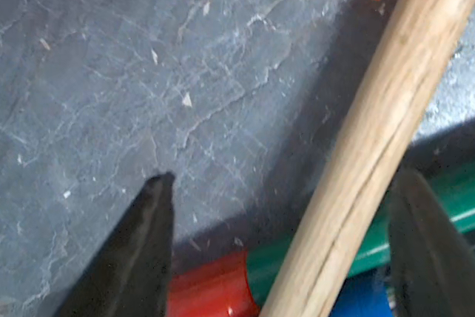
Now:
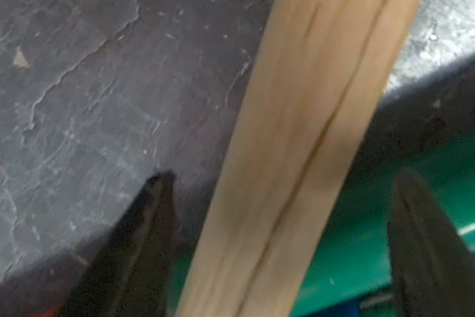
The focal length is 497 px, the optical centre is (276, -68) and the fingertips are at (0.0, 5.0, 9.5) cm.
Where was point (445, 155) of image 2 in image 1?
[440, 179]
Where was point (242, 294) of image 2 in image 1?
[322, 260]
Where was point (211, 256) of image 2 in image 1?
[305, 236]
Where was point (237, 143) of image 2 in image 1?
[330, 164]
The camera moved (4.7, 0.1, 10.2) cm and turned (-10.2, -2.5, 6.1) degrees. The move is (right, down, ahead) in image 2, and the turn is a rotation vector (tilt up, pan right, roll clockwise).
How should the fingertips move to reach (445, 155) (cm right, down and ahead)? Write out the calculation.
Match in image 1: (440, 179)
Lens distortion: small, but non-square pixels can throw off triangulation
Depth ≈ 12.0 cm
Right of the camera ≈ 4.1 cm
Down from the camera ≈ 5.0 cm
From the fingertips = (right, down, depth) − fingertips = (4.1, 5.0, 12.0) − (0.0, 5.0, 9.5) = (4.1, 0.0, 2.5) cm
Between the fingers? no
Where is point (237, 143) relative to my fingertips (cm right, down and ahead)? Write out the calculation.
Match in image 1: (330, 164)
Lens distortion: small
Without the rotation = (330, 164) rotated by (10.2, 2.5, -6.1) degrees = (367, 57)
Disparity in x = 367 − 237 = 130 px
Pixels from centre = 367 − 276 = 91 px
Depth = (focal length × move right − pixels from centre × move ahead) ÷ disparity = (497 × 4.7 − 91 × 10.2) ÷ 130 = (2335.9 − 928.2) ÷ 130 = 1407.7 ÷ 130 = 10.8 cm
Right of the camera ≈ -0.8 cm
Down from the camera ≈ 4.3 cm
From the fingertips = (right, down, depth) − fingertips = (-0.8, 4.3, 10.8) − (0.0, 5.0, 9.5) = (-0.8, -0.7, 1.3) cm
Between the fingers? maybe
